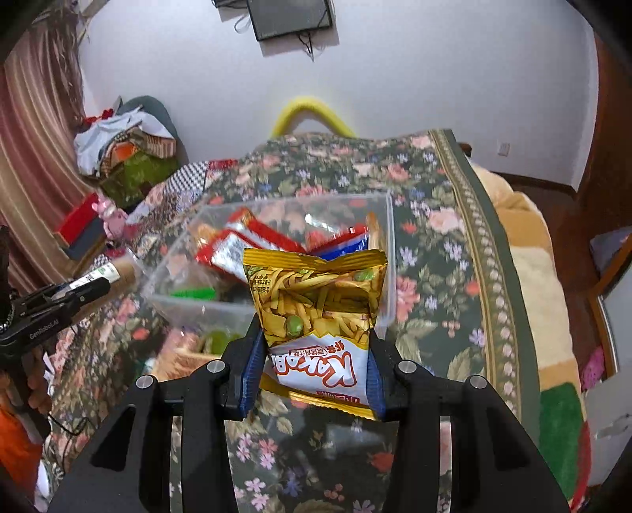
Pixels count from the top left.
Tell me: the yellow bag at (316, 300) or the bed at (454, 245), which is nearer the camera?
yellow bag
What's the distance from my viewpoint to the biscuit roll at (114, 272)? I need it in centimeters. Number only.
20.6
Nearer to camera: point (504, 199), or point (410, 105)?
point (504, 199)
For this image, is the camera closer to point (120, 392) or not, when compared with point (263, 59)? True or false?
true
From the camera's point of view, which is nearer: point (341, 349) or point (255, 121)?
point (341, 349)
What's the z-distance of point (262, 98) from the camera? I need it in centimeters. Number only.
114.2
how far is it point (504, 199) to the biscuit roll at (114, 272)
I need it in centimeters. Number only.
53.3
